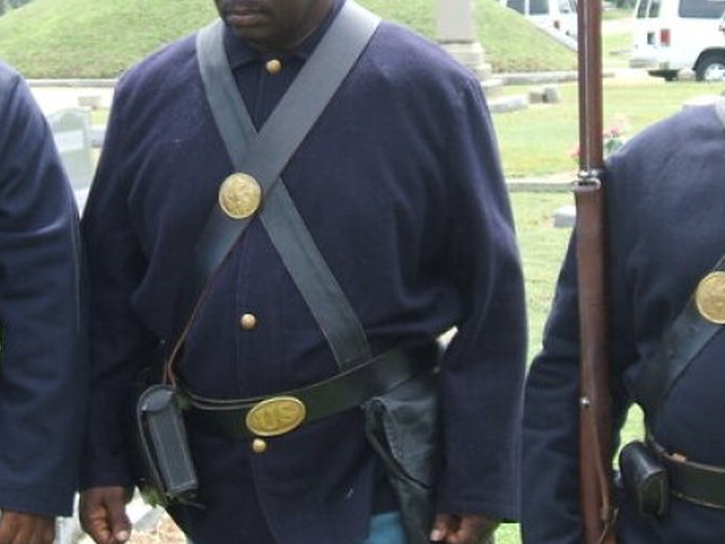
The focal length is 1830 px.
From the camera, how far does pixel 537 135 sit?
21.7 m

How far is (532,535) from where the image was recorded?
11.2 ft

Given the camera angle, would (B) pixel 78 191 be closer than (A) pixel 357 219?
No

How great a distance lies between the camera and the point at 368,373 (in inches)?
143

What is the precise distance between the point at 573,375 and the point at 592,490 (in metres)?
0.22

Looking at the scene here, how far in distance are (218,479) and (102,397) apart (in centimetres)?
35

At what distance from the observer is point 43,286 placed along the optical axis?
369cm

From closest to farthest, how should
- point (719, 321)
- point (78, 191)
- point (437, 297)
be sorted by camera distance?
point (719, 321) < point (437, 297) < point (78, 191)

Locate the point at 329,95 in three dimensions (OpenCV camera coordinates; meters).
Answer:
(-0.07, -0.35, 3.68)

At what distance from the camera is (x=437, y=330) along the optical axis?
3750 mm

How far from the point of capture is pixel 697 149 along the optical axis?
327 centimetres

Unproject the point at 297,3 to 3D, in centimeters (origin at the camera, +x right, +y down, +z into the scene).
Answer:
(-13, -53, 364)

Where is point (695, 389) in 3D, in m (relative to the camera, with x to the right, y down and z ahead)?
(0.58, 0.20, 3.18)

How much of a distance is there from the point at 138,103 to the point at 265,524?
3.00 ft

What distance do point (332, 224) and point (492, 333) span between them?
405 mm

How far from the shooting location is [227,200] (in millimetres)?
3657

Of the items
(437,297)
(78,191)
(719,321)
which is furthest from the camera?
(78,191)

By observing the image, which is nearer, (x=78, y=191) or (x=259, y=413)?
(x=259, y=413)

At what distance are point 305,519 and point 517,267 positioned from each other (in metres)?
0.68

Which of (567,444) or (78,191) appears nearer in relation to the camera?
(567,444)

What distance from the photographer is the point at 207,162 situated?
146 inches

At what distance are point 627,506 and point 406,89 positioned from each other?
951 mm

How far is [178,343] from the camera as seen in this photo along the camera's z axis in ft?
12.3
